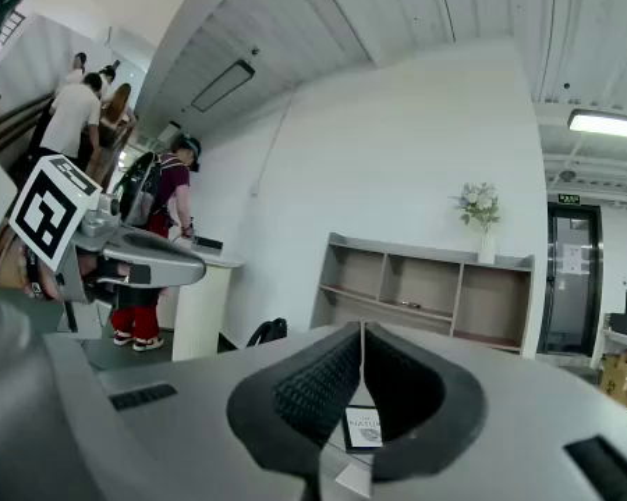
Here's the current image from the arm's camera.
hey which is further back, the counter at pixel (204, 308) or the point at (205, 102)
point at (205, 102)

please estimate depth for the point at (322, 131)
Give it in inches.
58.5

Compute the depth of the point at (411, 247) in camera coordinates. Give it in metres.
0.933

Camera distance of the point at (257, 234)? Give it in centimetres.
172.4

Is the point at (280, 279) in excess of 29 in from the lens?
yes

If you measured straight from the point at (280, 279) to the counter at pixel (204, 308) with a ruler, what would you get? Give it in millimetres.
535

